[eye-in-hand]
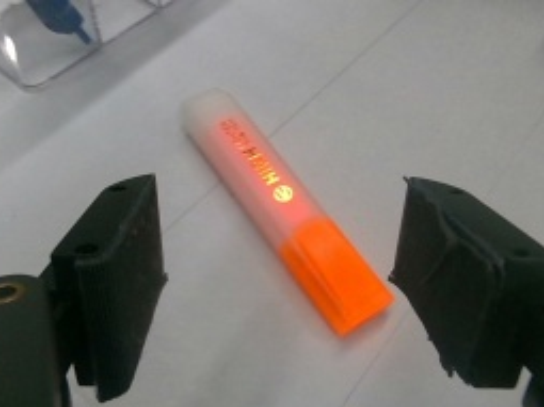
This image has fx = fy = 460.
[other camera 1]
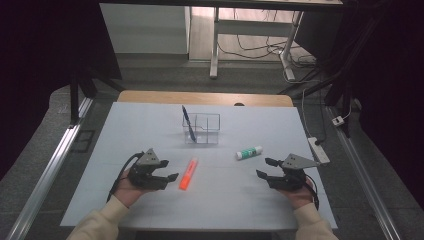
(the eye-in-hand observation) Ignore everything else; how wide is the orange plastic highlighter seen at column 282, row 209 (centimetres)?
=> 2.3 cm
